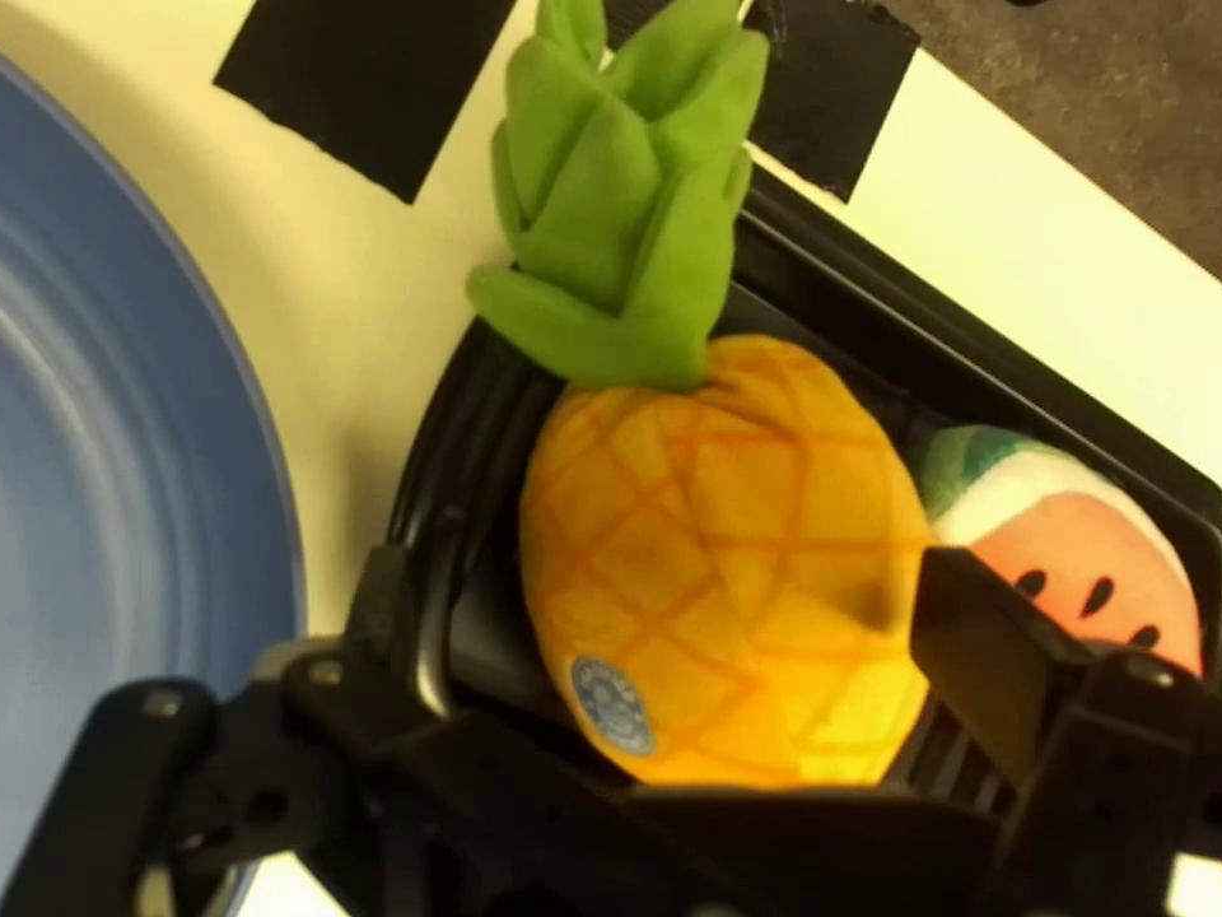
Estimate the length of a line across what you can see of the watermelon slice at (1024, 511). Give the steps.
True span ~ 8.3 cm
Edges: (928, 443), (1202, 637)
Span in the image = sqrt((1202 - 928)**2 + (637 - 443)**2) = 336 px
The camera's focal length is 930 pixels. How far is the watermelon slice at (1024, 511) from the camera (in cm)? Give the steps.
Depth = focal length * true span / span in the image = 930 * 8.3 / 336 = 23.0 cm
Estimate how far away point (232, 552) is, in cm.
19.0
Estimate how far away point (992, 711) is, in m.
0.135
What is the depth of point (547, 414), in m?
0.199
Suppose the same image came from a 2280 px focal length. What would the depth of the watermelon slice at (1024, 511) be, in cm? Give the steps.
Depth = focal length * true span / span in the image = 2280 * 8.3 / 336 = 56.3 cm
